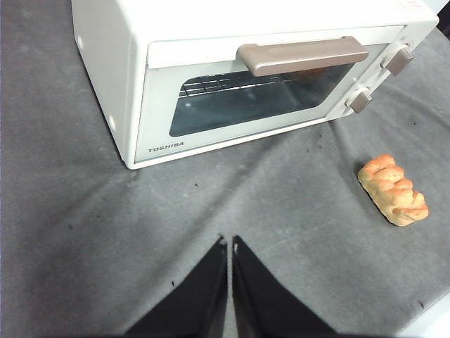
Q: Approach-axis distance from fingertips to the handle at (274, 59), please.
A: Around 15.4 centimeters forward.
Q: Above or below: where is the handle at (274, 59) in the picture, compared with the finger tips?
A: The handle at (274, 59) appears above the finger tips in the picture.
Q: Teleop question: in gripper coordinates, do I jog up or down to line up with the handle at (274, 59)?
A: The gripper should go up.
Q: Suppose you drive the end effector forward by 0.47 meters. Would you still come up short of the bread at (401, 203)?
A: no
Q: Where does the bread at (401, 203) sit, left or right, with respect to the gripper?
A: Right, no doubt.
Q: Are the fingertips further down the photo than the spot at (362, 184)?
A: Yes.
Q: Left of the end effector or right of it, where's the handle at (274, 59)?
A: My answer: right.
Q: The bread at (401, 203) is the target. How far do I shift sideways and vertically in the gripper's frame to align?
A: It's 23.4 centimeters right and 12.6 centimeters down.
